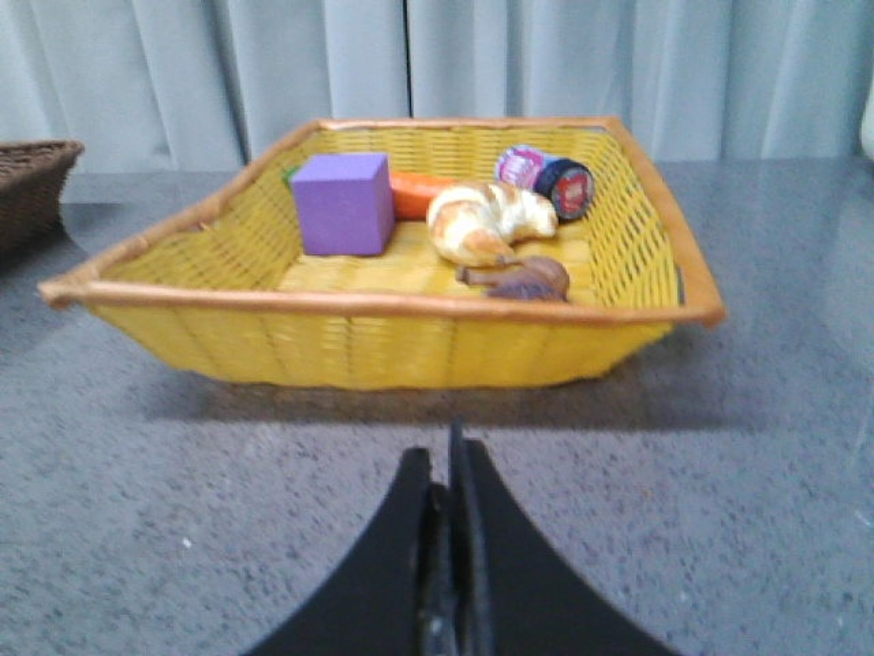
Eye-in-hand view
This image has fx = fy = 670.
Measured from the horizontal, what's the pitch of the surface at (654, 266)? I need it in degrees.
61
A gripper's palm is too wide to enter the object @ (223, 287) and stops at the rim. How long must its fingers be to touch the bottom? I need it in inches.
2.7
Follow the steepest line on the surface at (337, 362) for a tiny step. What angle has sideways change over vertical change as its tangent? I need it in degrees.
23
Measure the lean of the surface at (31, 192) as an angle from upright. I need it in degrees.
24
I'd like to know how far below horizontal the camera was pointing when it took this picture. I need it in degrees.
28
